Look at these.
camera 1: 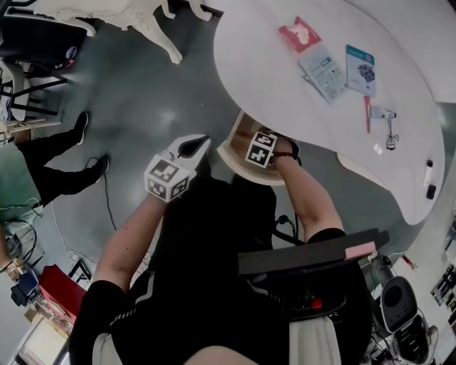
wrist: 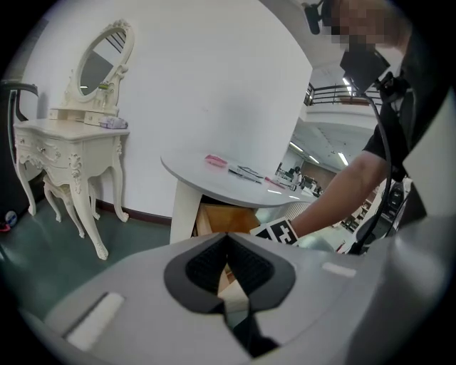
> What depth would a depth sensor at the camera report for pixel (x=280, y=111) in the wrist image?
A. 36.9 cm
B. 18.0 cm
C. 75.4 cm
C. 75.4 cm
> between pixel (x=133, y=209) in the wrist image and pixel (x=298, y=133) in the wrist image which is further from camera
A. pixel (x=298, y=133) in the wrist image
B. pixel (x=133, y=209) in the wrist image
A. pixel (x=298, y=133) in the wrist image
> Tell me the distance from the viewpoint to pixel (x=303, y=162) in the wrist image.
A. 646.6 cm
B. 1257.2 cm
A. 646.6 cm
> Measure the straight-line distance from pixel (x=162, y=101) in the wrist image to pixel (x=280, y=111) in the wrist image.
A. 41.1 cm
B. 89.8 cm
B. 89.8 cm
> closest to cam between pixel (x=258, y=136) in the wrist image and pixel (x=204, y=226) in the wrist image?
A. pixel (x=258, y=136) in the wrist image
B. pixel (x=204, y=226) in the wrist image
B. pixel (x=204, y=226) in the wrist image
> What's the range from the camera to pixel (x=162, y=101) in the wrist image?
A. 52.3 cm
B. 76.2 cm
A. 52.3 cm
